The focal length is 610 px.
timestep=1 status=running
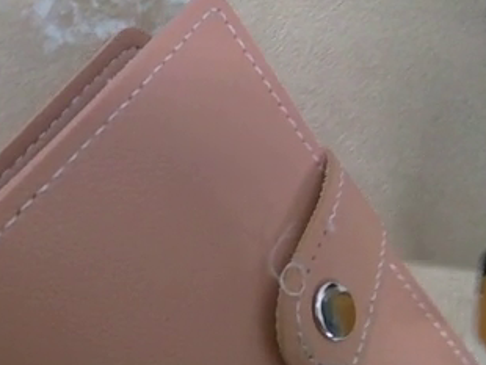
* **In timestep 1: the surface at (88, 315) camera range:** 0.08 m
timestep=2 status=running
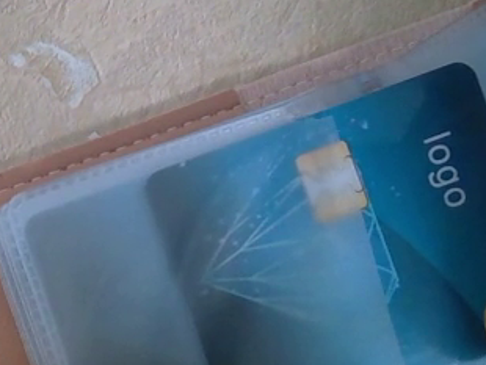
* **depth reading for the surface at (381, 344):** 0.10 m
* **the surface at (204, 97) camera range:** 0.11 m
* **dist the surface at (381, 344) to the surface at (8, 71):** 0.08 m
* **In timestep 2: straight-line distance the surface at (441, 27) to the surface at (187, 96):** 0.05 m
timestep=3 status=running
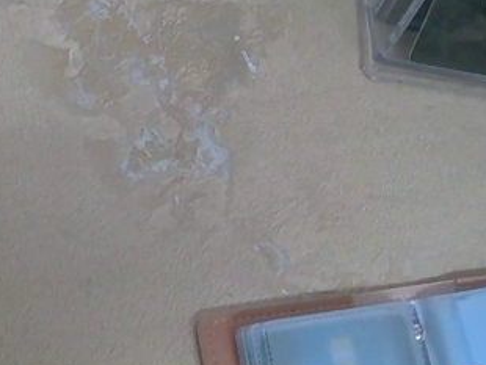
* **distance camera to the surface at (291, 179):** 0.24 m
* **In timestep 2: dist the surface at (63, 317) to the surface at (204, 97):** 0.04 m
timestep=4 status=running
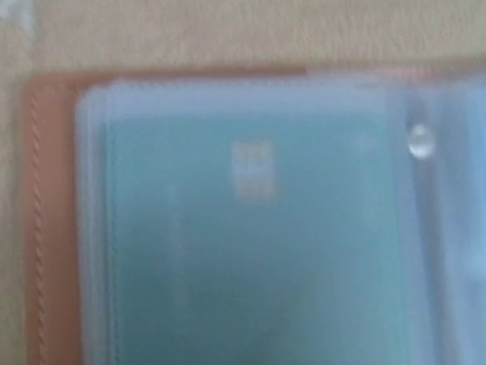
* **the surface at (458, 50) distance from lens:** 0.14 m
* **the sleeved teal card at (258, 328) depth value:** 0.11 m
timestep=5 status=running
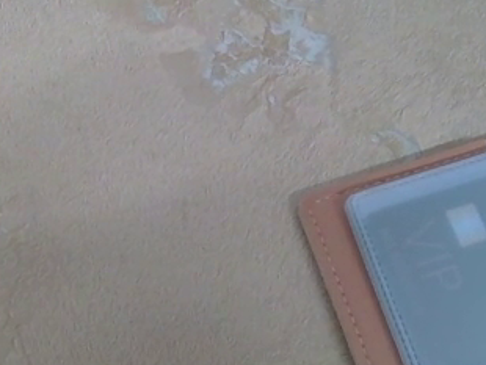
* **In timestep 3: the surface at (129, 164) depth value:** 0.22 m
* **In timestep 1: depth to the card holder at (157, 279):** 0.09 m
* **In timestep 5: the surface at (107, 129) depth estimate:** 0.19 m
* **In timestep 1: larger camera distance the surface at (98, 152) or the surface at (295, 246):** the surface at (295, 246)
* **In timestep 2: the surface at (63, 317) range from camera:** 0.09 m
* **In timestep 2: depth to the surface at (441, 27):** 0.12 m
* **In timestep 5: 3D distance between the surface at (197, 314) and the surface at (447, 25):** 0.12 m
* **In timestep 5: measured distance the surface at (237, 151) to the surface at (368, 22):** 0.06 m
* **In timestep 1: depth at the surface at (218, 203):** 0.10 m
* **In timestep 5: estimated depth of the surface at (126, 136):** 0.19 m
